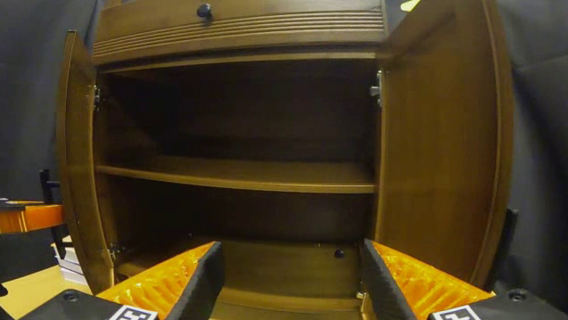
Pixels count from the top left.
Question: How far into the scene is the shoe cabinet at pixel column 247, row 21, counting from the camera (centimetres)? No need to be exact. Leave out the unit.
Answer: 39

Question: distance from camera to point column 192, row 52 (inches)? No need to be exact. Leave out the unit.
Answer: 16

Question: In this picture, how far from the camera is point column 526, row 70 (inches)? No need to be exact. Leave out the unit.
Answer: 25

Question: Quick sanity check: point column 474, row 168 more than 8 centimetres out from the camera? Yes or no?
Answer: Yes

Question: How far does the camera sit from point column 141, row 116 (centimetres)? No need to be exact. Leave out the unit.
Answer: 63

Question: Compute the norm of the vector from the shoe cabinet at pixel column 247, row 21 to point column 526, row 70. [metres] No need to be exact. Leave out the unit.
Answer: 0.89

